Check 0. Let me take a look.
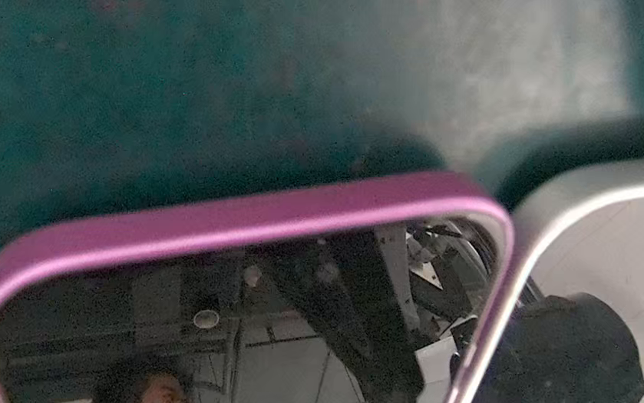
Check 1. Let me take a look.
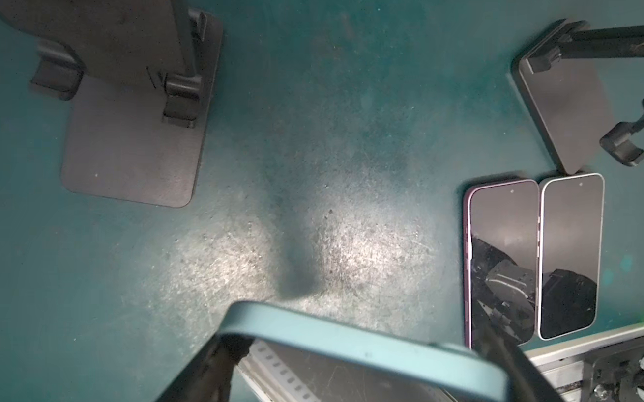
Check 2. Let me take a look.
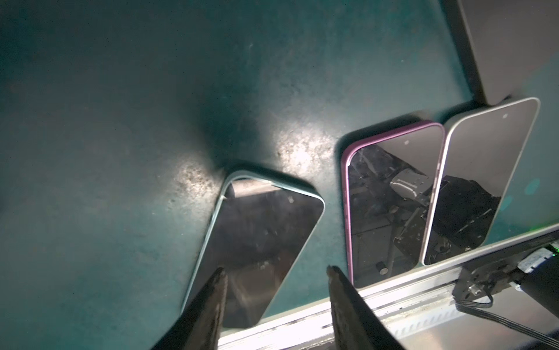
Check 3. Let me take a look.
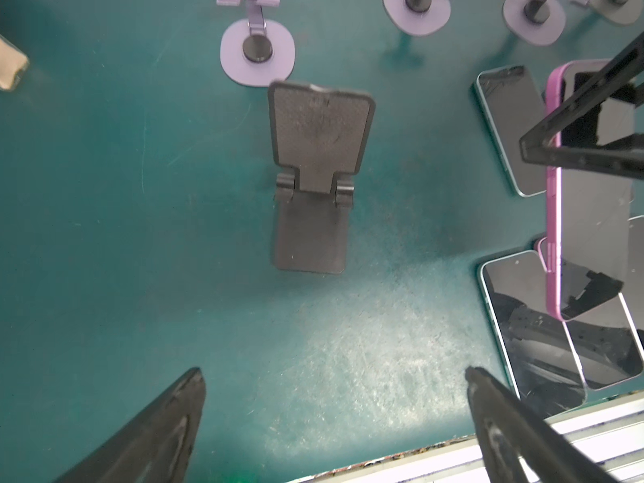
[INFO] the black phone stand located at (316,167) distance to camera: 22 centimeters
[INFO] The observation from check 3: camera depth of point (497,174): 30 centimeters
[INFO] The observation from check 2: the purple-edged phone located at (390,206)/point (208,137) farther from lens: the purple-edged phone located at (390,206)
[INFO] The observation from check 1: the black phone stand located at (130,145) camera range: 21 centimeters
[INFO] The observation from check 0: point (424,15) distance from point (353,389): 5 centimeters
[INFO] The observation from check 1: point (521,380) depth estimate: 7 centimeters
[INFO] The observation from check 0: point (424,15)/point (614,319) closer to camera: point (424,15)
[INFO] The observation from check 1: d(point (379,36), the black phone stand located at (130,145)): 18 centimeters
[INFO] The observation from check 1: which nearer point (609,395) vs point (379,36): point (379,36)
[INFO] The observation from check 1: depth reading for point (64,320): 23 centimeters
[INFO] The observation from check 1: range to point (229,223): 24 centimeters
